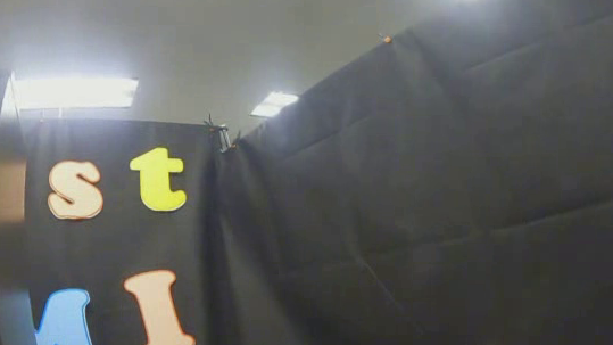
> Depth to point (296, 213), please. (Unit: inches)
Approximately 45 inches.
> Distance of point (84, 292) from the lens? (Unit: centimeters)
92 centimeters.
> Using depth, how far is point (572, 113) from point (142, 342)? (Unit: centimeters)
About 129 centimeters.
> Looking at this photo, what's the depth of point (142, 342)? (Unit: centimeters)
It's about 95 centimeters away.
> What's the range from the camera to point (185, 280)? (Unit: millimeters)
Close to 1182 millimeters.
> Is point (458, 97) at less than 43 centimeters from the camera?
no
